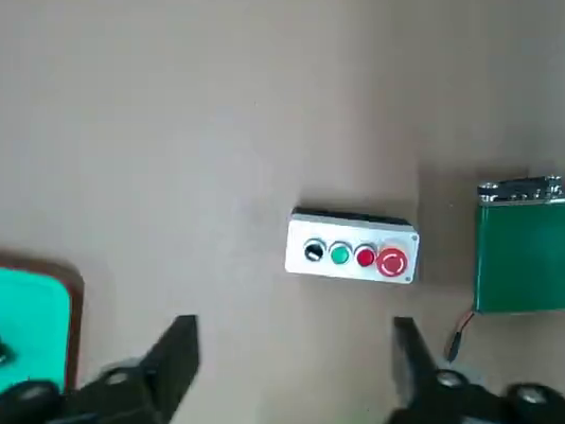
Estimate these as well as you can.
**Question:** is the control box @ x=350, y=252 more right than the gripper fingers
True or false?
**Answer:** True.

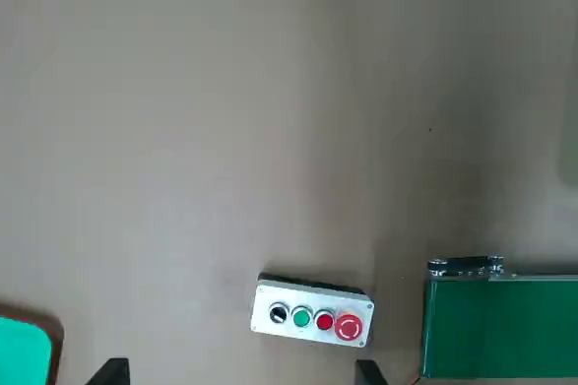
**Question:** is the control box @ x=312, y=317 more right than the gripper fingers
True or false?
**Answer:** True.

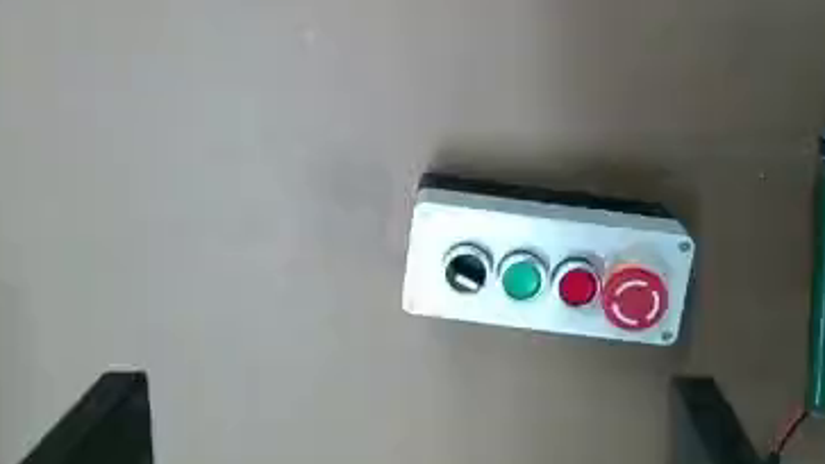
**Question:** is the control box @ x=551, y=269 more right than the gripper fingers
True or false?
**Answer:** True.

